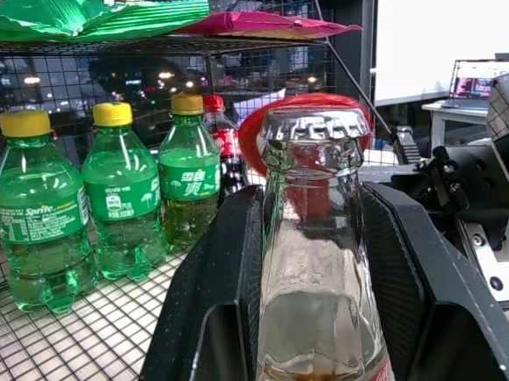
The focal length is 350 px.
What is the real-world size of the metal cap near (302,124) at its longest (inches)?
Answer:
1.1 in
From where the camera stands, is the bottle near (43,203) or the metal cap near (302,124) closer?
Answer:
the metal cap
